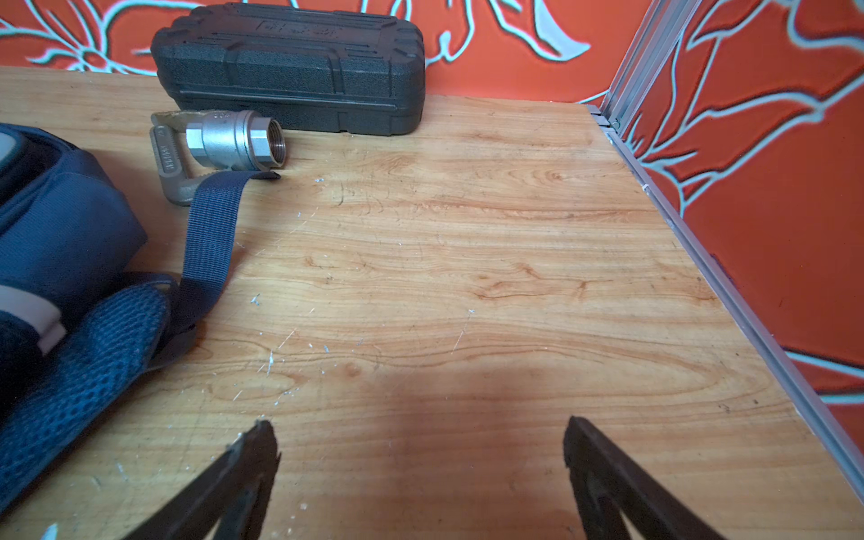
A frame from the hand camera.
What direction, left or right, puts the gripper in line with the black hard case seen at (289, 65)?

It's left for the black hard case seen at (289, 65).

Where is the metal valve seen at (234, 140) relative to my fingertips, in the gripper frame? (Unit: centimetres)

The hand-frame displacement from the fingertips to the metal valve seen at (234, 140) is 14.4 centimetres to the left, 6.0 centimetres up and 19.3 centimetres forward.

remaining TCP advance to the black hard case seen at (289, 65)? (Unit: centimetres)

Something like 25.0 centimetres.

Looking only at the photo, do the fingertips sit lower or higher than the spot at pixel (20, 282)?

The fingertips are lower in the photo.

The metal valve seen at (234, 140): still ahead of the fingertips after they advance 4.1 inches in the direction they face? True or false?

true

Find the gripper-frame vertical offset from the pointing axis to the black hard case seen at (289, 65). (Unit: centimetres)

For the arm to point straight at the black hard case seen at (289, 65), its up/down shift in the gripper's own frame is 11.1 centimetres up.

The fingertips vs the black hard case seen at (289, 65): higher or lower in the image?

In the image, the fingertips appear lower than the black hard case seen at (289, 65).

